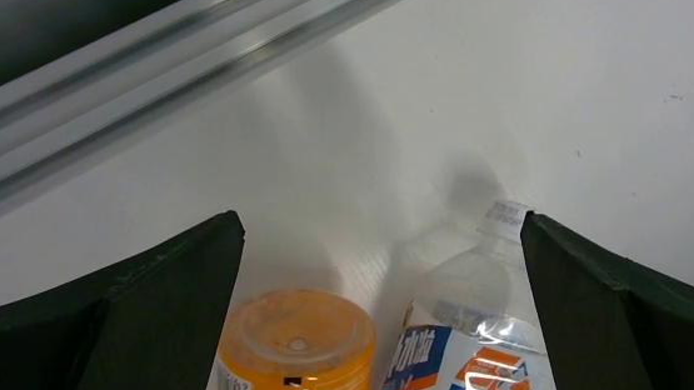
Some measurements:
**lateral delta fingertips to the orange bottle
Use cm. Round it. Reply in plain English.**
I need to move sideways to line up with the orange bottle, and the move is 4 cm to the left.

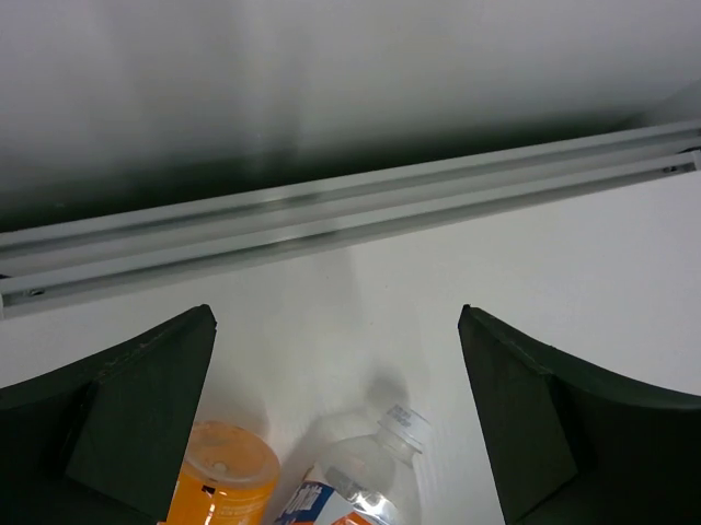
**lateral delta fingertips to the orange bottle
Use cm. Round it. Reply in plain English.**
I need to move sideways to line up with the orange bottle, and the move is 6 cm to the left.

